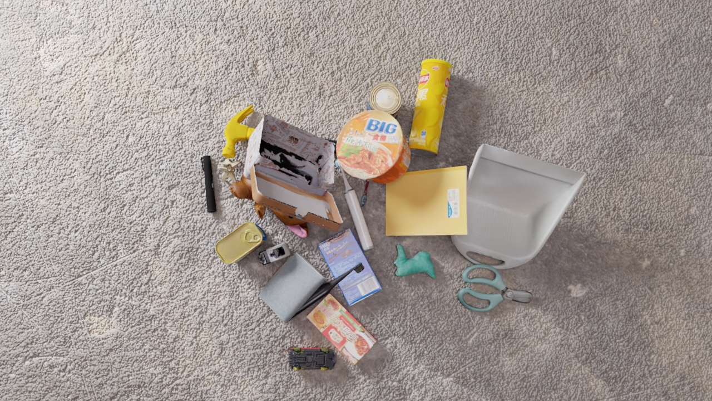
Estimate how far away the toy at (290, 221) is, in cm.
112.7
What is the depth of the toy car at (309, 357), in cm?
113.5
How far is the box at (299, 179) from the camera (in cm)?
102.2
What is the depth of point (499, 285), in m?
1.15
